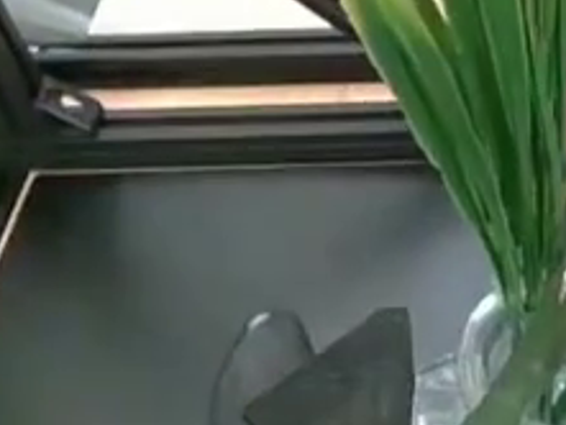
Which one's nearer, the surface at x=308, y=339 or the surface at x=270, y=185?
Answer: surface at x=308, y=339
how far away is the surface at x=354, y=44 from the surface at x=98, y=131
Measure in millimeters. A rough figure will do. Leave out the unit.
Answer: 122
the depth at the surface at x=106, y=14? Measure in millimeters. A rough figure will do. Leave out the unit.
Answer: 466
Which is nearest the camera out of the surface at x=551, y=206 and the surface at x=354, y=44?
Answer: surface at x=551, y=206
Please estimate how far the surface at x=106, y=14 lies from the surface at x=270, y=185. Measure in millimeters. A rough figure will do. Leave out the unit.
Answer: 150
distance camera the surface at x=21, y=124
Measure in millimeters. A rough figure will do. Leave out the unit.
Answer: 391
Not the pixel distance, the real one: how far is the surface at x=551, y=206 from the surface at x=21, y=124? Measure in millimeters. A rough figure will do. Leave out the unit.
Answer: 294
How far off is the surface at x=98, y=131 from whoever took this picture? Measure in millimeters. A rough figure will do. Leave out the unit.
Answer: 398
